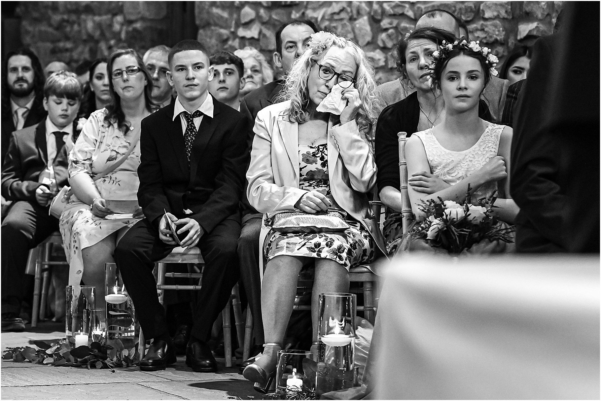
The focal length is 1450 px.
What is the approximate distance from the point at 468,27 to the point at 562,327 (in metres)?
10.4

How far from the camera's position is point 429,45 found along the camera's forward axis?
7355 mm

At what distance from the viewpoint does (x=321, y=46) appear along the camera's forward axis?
279 inches

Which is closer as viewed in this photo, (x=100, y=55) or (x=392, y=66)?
(x=392, y=66)

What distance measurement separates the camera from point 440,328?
1.42 metres

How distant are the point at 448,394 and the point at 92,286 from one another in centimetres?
668

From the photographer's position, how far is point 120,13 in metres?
15.4

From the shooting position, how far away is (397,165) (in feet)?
22.9

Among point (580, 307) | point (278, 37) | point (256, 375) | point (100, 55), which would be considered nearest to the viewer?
point (580, 307)

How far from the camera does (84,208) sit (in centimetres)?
889

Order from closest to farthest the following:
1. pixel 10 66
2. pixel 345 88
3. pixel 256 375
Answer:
1. pixel 256 375
2. pixel 345 88
3. pixel 10 66

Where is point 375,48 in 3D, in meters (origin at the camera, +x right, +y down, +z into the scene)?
(0.63, -1.28, 12.23)

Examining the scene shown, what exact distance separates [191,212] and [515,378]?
21.2ft

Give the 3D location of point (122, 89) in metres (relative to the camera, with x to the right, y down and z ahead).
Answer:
(-1.08, -0.67, 8.77)

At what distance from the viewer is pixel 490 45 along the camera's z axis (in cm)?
1146

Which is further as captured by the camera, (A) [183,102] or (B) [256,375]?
(A) [183,102]

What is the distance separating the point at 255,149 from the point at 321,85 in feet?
1.53

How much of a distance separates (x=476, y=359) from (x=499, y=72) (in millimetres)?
8362

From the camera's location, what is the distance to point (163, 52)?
34.4 feet

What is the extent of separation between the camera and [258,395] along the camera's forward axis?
5902 mm

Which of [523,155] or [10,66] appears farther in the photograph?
[10,66]

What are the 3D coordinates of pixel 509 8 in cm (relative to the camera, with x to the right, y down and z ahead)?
(162, -149, 1130)

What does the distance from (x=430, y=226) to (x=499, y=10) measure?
6085 millimetres
